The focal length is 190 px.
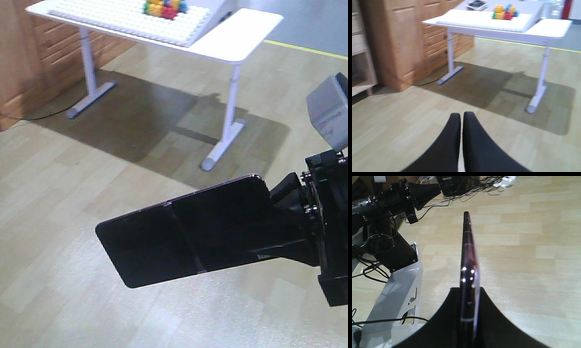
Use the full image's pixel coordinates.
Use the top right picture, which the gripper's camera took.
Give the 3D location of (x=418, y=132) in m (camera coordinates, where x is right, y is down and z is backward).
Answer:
(-0.355, 0.345, -1.451)

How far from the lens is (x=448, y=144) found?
8.2 cm

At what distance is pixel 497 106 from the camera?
5.557 ft

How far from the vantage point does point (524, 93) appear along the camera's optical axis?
1863mm

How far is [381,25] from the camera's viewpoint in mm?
1646

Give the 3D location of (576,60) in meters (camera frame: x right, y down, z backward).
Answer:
(1.398, -0.325, -2.505)

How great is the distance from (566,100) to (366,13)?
75.52 inches

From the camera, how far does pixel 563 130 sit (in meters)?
1.438

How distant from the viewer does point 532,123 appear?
4.930ft

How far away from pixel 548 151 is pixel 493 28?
3.003 feet

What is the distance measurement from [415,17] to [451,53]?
0.511m

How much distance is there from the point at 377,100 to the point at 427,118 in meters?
0.593

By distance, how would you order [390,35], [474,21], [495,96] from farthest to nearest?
[495,96]
[390,35]
[474,21]

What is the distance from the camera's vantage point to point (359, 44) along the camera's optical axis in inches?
63.52

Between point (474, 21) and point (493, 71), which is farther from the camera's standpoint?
point (493, 71)

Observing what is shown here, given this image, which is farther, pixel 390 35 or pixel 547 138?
pixel 390 35

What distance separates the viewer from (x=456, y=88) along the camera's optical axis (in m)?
1.964

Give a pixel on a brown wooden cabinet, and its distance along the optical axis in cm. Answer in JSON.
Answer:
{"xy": [400, 35], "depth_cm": 172.9}
